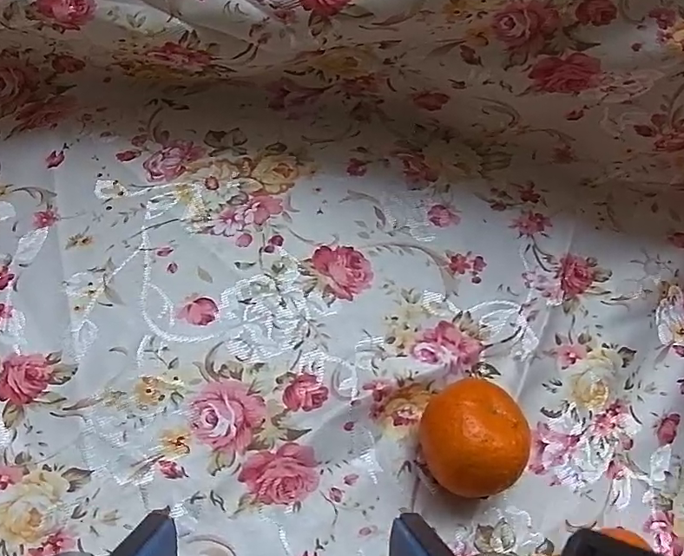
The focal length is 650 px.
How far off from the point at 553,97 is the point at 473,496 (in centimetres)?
17.0

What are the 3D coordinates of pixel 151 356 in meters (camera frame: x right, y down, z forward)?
(-0.073, 0.029, 0.241)

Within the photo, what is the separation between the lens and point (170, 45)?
24.7 cm

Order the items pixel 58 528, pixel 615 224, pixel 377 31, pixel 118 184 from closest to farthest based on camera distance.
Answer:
pixel 58 528
pixel 377 31
pixel 118 184
pixel 615 224

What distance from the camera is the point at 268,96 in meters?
0.30

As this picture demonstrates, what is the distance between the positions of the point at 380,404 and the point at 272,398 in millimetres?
41

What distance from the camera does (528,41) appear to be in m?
0.25

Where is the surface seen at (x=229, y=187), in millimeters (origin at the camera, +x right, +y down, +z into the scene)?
(-48, -40, 278)

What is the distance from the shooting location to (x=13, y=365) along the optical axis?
0.753ft

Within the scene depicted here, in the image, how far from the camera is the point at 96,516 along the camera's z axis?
0.21 metres

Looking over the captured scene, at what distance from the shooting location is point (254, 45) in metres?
0.25

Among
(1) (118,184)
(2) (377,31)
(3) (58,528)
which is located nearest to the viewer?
(3) (58,528)

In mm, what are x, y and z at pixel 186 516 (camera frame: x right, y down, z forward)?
(-56, 85, 217)

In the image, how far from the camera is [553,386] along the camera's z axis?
26.5cm

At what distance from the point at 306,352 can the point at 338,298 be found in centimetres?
2.7

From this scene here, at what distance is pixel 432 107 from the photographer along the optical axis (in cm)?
29.6

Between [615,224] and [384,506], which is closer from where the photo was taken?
[384,506]

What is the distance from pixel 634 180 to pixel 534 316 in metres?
0.10

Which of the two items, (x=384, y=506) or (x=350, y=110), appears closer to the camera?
(x=384, y=506)

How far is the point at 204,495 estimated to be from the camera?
22.2 centimetres

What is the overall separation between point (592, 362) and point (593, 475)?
0.164 feet

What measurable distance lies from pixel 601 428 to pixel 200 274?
0.18 m

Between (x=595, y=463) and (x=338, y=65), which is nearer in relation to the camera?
(x=595, y=463)
